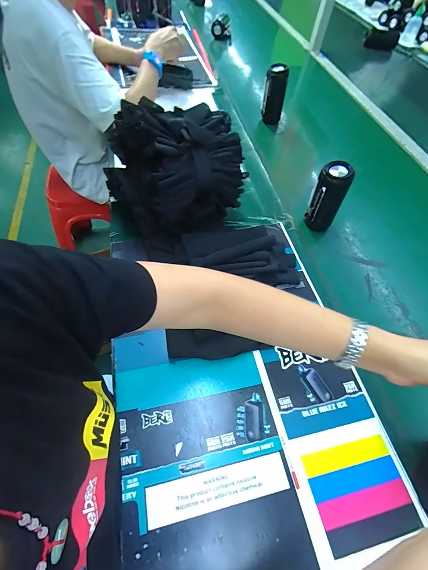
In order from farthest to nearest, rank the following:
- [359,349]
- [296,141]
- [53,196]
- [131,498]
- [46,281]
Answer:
[296,141]
[53,196]
[131,498]
[359,349]
[46,281]

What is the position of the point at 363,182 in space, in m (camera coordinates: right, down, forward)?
(0.387, -0.266, 0.713)

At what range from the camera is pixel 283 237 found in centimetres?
58.5

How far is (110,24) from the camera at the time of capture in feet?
3.289

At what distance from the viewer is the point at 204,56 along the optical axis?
45.29 inches

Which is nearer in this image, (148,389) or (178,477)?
(178,477)

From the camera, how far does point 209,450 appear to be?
0.375 m

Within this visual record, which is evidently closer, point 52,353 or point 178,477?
point 52,353

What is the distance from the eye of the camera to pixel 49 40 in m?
0.552

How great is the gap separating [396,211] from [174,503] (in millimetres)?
754

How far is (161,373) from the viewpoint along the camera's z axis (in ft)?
1.412

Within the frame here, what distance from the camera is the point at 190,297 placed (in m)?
0.297

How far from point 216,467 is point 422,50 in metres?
1.761

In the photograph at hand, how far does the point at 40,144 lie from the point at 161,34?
466 millimetres

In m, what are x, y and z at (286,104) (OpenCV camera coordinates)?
(0.367, -0.913, 1.392)

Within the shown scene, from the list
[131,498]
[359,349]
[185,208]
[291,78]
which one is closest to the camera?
[359,349]

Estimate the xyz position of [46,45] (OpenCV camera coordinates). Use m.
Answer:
(-0.337, -0.481, 0.553)

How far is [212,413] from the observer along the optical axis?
1.323 ft

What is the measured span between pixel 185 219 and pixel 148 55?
1.671ft

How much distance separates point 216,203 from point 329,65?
3.599ft

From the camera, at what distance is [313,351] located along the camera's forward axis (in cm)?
33.7

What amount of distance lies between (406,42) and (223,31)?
784mm

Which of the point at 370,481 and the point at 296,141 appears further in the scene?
the point at 296,141
